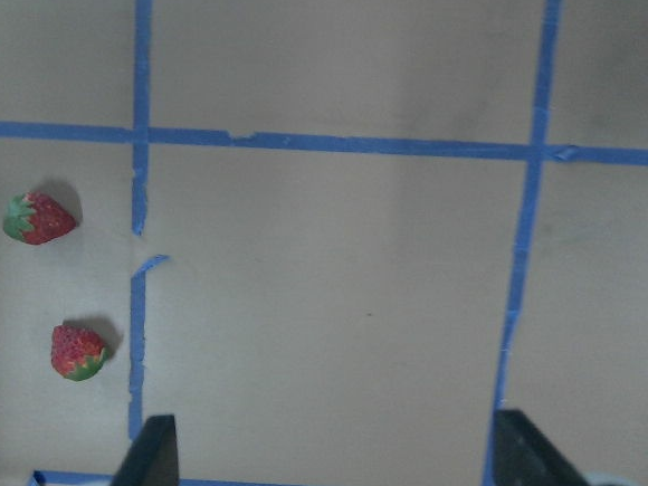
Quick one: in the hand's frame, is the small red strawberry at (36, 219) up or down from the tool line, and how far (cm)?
Up: 5 cm
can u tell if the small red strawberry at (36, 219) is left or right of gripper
Left
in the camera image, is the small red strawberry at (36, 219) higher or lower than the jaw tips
Higher
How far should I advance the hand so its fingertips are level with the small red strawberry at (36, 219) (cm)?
About 15 cm
